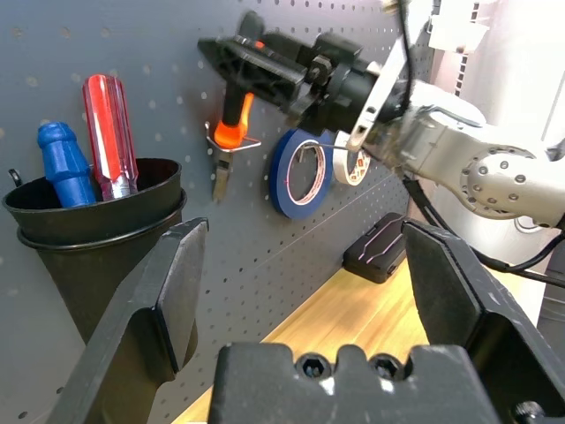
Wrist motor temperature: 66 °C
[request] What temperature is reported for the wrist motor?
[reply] The reported wrist motor temperature is 66 °C.
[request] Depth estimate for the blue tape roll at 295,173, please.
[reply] 43 cm
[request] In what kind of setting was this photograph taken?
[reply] It was taken at a workstation with a grey pegboard wall and a light wooden surface.
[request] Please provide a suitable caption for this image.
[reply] A robot arm reaches toward an orange-handled tool hanging on a pegboard, as seen from another gripper.
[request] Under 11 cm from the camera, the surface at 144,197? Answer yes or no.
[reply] no
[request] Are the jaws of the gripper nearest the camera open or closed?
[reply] The jaws of the nearest gripper are open.
